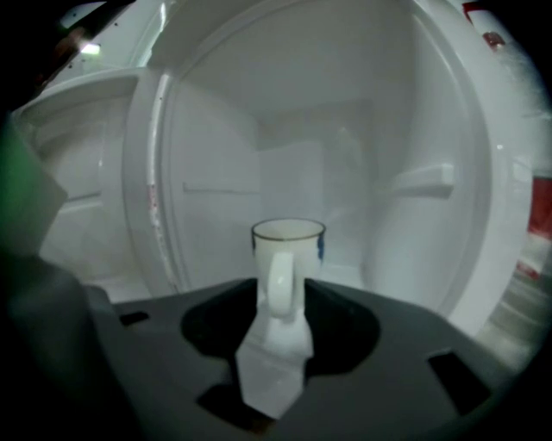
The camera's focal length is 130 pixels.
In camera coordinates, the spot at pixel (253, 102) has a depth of 17 centimetres.
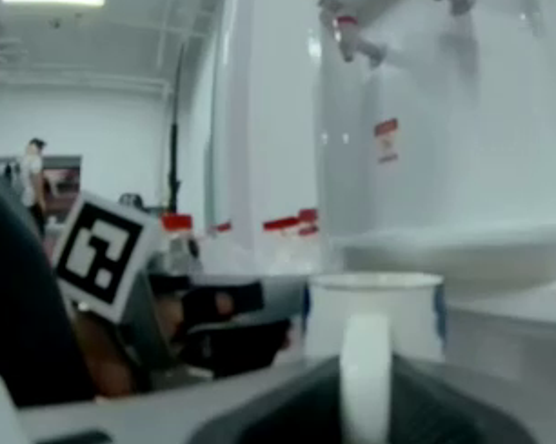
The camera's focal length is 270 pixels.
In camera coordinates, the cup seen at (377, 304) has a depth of 11 centimetres.
